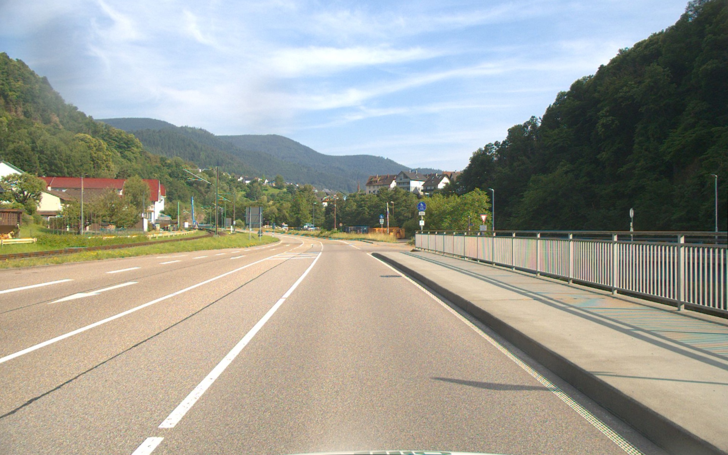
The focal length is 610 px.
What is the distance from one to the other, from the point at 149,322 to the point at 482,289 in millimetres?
7012

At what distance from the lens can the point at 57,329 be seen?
895 cm

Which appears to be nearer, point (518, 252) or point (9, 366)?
point (9, 366)

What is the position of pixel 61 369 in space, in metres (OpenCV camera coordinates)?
(-3.25, 1.46, 6.44)

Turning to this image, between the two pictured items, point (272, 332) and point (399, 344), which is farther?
point (272, 332)

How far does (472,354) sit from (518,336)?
114 cm

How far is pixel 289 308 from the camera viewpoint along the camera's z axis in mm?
11746

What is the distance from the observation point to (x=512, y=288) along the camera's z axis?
1355 centimetres

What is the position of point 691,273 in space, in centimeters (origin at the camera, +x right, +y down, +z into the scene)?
(504, 75, 959)

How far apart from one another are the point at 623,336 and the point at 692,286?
2829 millimetres

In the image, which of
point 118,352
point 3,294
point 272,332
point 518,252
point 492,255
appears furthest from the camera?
point 492,255

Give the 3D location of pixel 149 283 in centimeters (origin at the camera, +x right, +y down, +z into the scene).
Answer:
(-603, 155, 1674)

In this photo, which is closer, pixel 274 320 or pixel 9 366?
pixel 9 366

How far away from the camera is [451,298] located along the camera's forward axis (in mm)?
13268

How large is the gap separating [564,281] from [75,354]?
36.9ft

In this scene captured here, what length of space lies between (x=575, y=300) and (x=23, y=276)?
16.0 meters

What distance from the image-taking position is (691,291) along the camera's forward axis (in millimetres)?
9548

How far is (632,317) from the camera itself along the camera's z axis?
896cm

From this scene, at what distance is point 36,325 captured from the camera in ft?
30.3

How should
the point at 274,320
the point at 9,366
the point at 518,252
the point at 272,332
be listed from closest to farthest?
the point at 9,366
the point at 272,332
the point at 274,320
the point at 518,252

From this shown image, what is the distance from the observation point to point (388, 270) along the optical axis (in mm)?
22795

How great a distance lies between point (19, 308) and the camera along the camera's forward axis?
36.8ft

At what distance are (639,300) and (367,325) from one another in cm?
499
